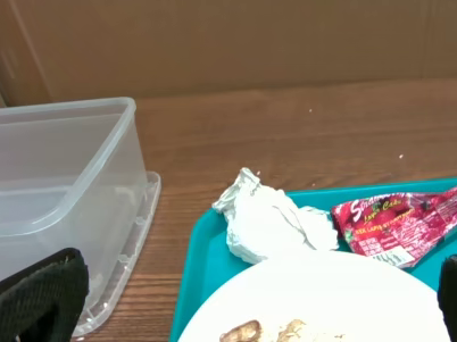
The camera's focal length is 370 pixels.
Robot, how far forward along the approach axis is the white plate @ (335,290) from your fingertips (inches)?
The white plate @ (335,290): 4.5 in.
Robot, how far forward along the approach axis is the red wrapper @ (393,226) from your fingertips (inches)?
The red wrapper @ (393,226): 6.7 in.
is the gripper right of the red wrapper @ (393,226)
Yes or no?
no
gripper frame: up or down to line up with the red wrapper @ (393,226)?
The gripper should go down.
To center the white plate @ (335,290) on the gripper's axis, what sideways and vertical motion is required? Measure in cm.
Shift 5.0 cm right and 13.6 cm down.
